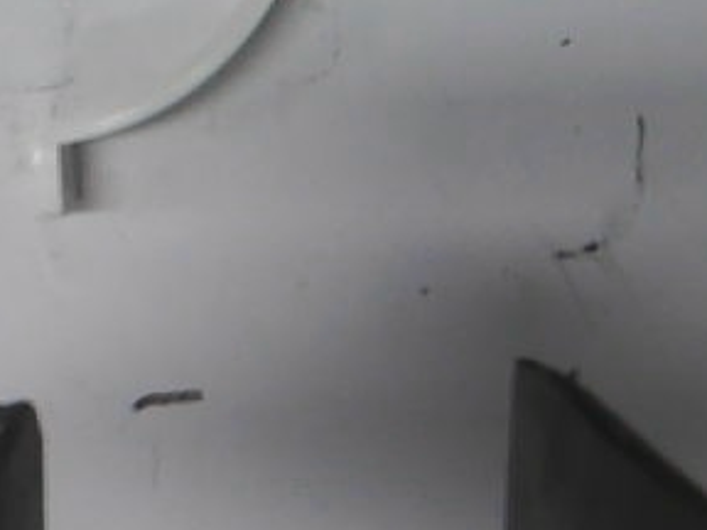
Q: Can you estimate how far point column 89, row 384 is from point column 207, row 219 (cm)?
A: 4.5
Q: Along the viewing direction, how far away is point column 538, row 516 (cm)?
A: 11.0
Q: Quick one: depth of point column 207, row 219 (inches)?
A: 10.6
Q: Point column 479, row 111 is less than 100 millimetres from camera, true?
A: No
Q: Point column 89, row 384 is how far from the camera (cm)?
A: 27.1
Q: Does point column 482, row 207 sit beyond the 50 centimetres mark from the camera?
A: No
